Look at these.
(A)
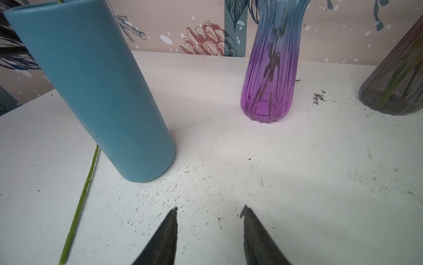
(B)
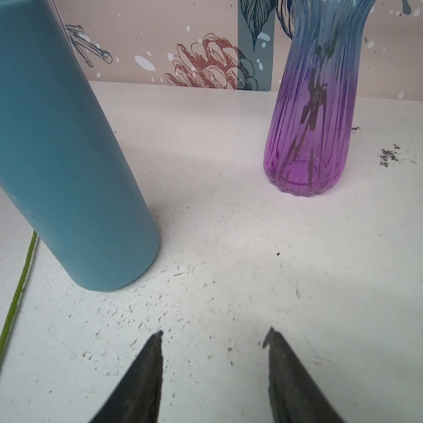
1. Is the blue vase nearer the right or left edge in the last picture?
left
